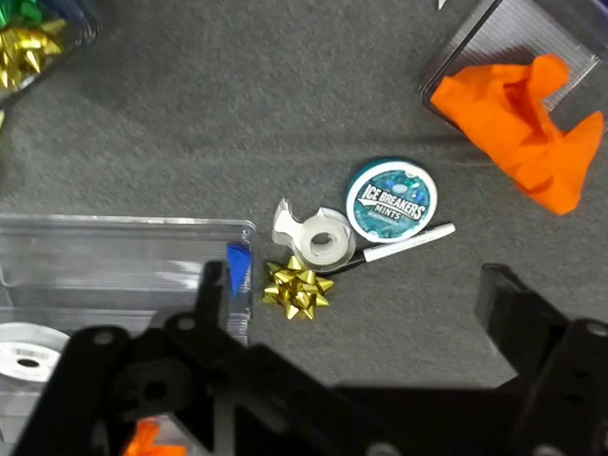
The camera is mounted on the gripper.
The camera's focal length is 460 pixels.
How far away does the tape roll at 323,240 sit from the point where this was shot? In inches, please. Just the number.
17.5

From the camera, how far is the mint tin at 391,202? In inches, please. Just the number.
16.4

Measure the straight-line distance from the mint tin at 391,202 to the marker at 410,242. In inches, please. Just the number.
2.1

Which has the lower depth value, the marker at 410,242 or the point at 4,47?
point at 4,47

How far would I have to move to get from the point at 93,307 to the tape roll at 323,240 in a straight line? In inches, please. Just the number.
9.9

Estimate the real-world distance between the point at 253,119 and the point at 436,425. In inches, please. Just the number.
13.2

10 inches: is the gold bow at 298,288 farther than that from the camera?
yep

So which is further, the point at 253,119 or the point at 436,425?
point at 253,119

